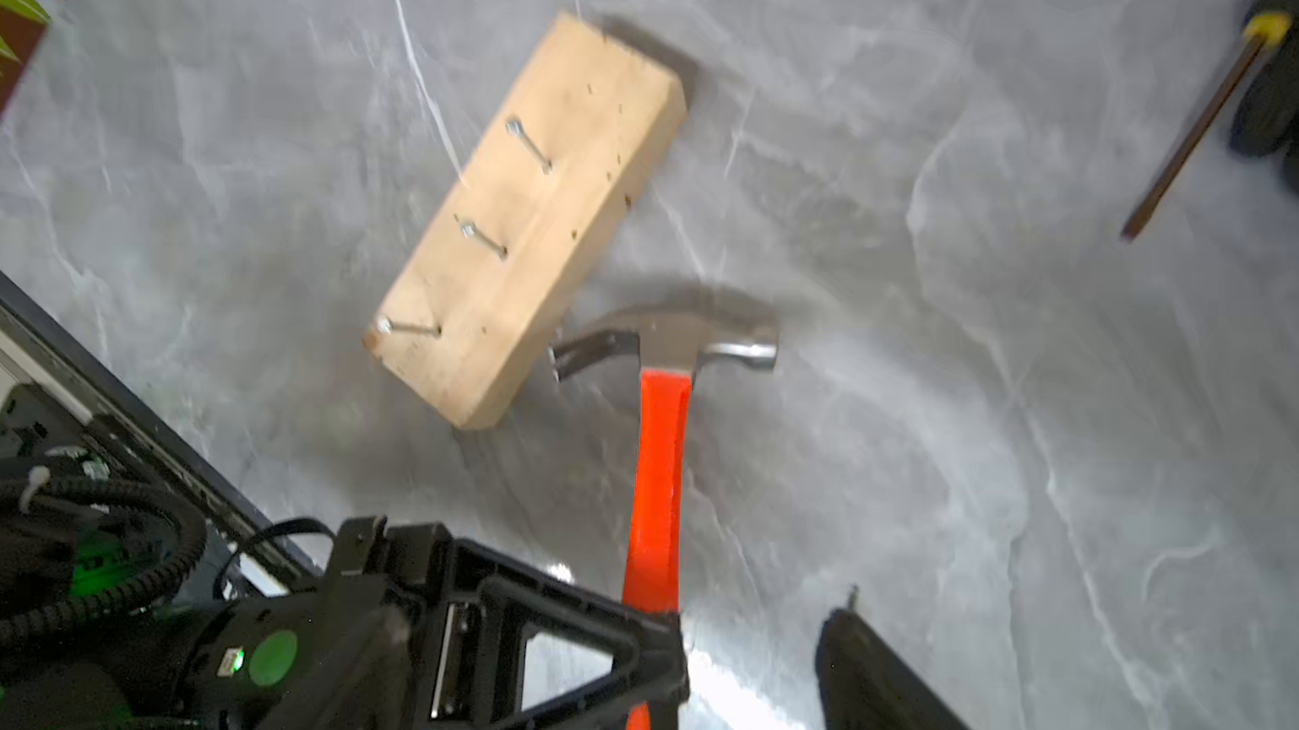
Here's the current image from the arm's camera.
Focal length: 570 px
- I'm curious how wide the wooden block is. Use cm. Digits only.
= 8.4
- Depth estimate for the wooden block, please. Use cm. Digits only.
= 29.5
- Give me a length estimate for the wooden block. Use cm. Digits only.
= 20.1
